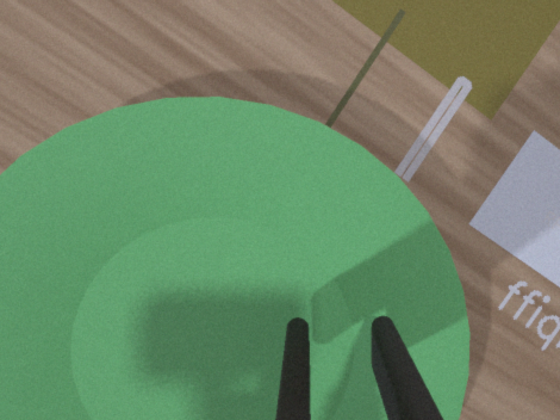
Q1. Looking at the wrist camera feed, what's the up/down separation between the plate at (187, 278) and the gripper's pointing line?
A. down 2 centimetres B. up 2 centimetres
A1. B

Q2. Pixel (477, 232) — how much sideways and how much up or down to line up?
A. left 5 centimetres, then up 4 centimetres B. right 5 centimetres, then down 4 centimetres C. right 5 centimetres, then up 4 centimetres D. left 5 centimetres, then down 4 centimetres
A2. C

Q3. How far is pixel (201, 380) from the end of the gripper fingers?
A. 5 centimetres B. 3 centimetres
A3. A

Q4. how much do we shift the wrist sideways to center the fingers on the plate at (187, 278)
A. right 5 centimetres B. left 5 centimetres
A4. B

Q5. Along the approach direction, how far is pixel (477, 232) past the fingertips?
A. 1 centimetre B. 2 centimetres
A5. B

